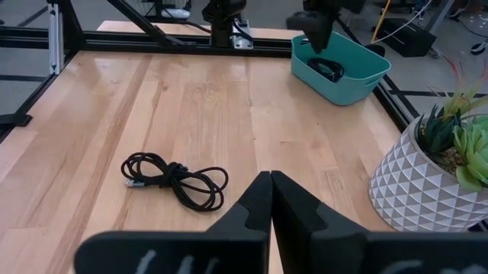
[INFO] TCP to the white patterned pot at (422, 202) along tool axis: 14.5 cm
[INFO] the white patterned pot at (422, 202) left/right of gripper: right
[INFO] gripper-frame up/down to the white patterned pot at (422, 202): down: 11.5 cm
